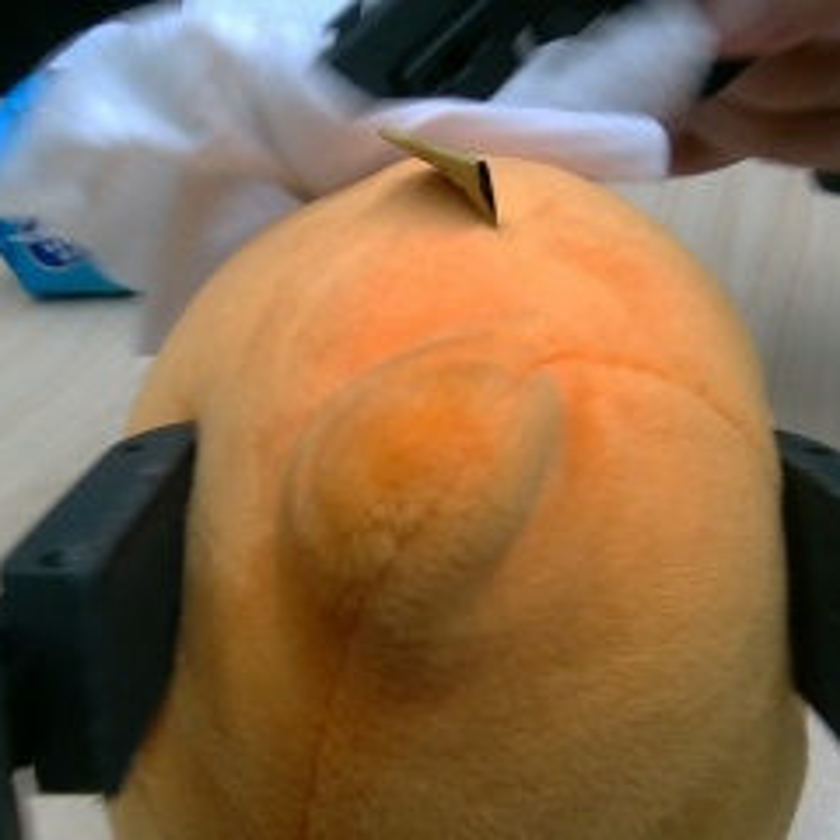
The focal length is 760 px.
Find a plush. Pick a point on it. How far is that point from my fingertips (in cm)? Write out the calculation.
Where the fingertips would meet: pixel (459, 470), depth ≈ 11.4 cm
Plush: pixel (484, 631), depth ≈ 6.7 cm
Ahead = object depth - fingertip depth = 6.7 - 11.4 = -4.7 cm
Right of the fingertips ≈ -0.2 cm
Down from the fingertips ≈ 1.1 cm
Straight-line distance = √(ahead² + right² + down²) = √((-4.7)² + (-0.2)² + 1.1²) = 4.8 cm
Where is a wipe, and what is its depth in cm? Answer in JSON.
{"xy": [190, 127], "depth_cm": 11.9}
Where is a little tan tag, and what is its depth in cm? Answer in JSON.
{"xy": [463, 169], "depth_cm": 9.8}
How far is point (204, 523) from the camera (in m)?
0.080
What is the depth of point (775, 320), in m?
0.258
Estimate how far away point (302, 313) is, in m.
0.098
